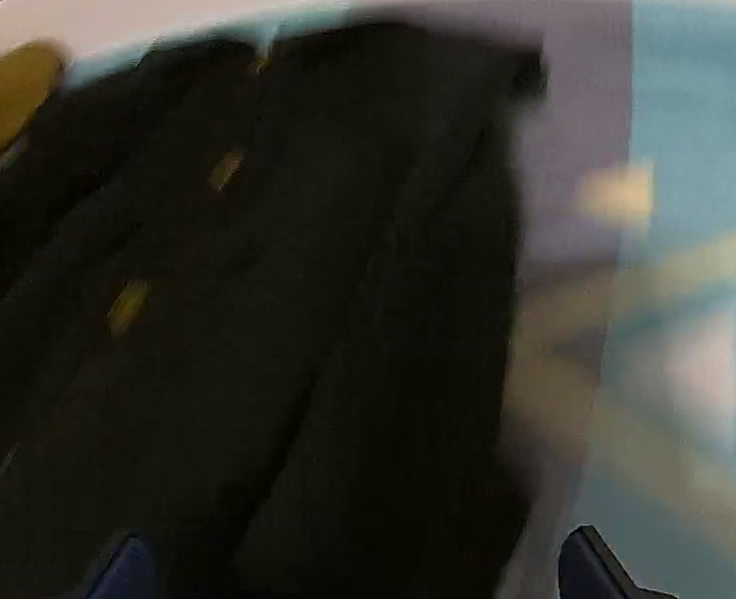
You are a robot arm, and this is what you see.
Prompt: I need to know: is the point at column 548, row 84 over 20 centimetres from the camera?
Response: yes

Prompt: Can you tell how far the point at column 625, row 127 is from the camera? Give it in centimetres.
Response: 26.7 centimetres

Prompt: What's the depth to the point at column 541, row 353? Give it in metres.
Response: 0.196 metres

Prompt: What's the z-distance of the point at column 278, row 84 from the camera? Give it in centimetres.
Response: 29.4 centimetres

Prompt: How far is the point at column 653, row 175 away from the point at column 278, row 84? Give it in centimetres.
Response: 18.3 centimetres

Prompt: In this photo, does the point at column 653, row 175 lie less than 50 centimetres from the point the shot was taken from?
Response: yes

